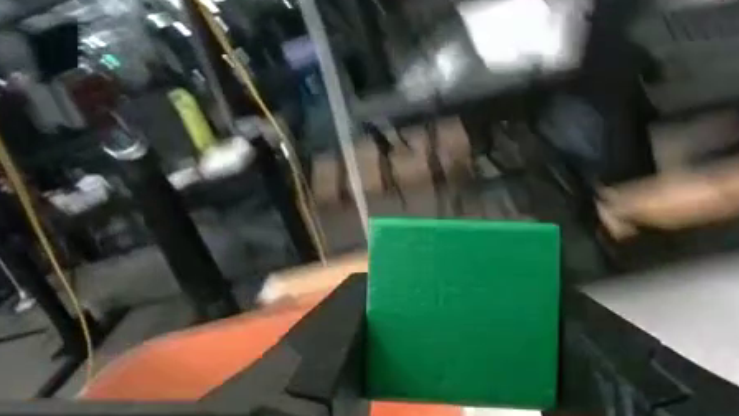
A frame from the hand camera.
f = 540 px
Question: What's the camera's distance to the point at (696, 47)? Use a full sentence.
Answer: The camera is separated from the point at (696, 47) by 72 centimeters.

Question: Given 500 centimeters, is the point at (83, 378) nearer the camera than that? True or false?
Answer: true

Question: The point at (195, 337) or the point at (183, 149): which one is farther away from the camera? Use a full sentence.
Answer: From the camera's viewpoint, the farther of the point at (195, 337) and the point at (183, 149) is the point at (183, 149).

